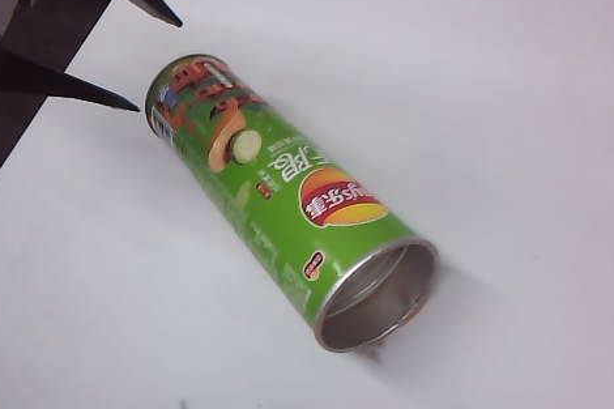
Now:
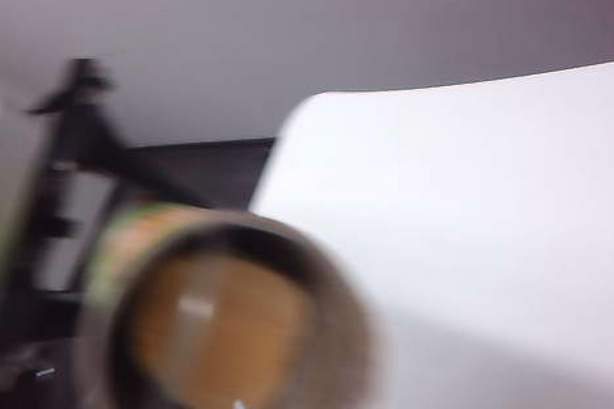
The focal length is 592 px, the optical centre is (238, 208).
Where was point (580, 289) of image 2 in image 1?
[425, 139]
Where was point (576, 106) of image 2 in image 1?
out of view
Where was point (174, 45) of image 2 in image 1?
out of view
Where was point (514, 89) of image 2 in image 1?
out of view
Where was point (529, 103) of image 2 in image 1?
out of view
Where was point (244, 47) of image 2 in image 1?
out of view
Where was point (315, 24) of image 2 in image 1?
out of view
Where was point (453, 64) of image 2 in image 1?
out of view
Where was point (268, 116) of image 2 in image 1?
out of view
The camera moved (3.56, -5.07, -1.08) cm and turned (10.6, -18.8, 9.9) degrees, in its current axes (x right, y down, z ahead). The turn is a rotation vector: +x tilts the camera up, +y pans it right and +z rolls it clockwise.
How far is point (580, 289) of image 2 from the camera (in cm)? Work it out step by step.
Match in image 1: (425, 139)
Lens distortion: small
Without the rotation = (425, 139) rotated by (-10.6, 18.8, -9.9) degrees = (661, 192)
Parallax in y = 192 - 289 = -97 px
Pixels from centre = 192 - 208 = -16 px
Depth = (focal length · move down - pixels from centre · move ahead) / parallax = (592 · (-5.07) - (-16) · (-1.08)) / (-97) = (-3001.44 - 17.28) / (-97) = -3018.72 / (-97) = 31.1 cm
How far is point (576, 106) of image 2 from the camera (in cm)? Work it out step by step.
Match in image 1: out of view, so can't triangulate
Depth by eye ≈ 36.2 cm
